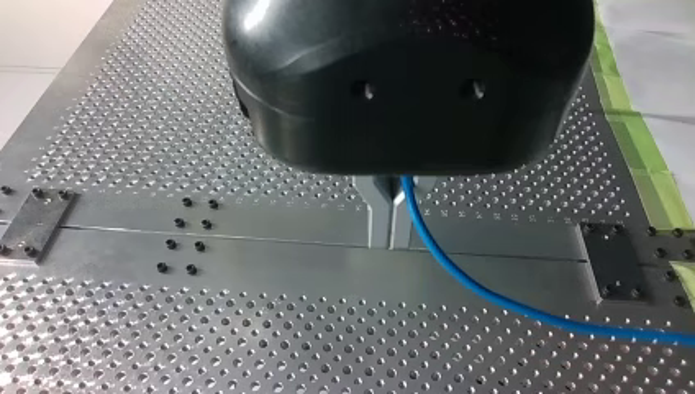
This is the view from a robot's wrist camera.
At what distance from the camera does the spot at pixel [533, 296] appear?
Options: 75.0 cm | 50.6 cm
50.6 cm
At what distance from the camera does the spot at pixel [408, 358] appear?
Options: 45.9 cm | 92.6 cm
45.9 cm
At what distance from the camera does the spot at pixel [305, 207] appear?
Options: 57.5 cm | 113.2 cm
57.5 cm
